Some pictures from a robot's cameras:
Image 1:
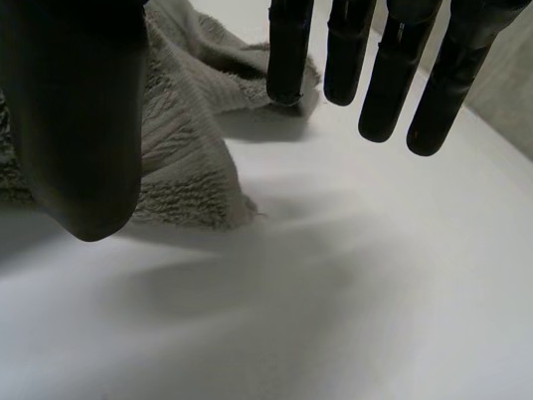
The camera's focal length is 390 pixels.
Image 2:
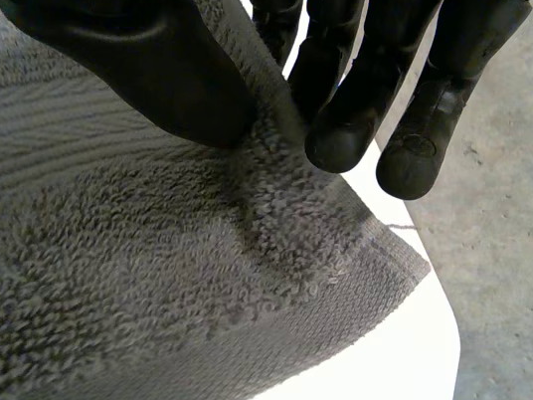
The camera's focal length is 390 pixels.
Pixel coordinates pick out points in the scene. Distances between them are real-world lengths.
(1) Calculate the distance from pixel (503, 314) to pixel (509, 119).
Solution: About 26.3 cm
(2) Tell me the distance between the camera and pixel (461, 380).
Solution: About 57.4 cm
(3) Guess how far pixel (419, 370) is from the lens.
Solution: About 43.9 cm
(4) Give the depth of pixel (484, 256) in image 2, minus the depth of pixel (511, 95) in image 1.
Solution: -8.1 cm
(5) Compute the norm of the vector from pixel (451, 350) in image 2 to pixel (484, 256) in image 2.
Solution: About 13.3 cm
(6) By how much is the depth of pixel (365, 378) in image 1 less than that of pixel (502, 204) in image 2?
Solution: 25.9 cm
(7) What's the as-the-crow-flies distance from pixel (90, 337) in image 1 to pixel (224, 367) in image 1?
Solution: About 6.7 cm
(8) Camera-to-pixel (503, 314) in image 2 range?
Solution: About 51.9 cm
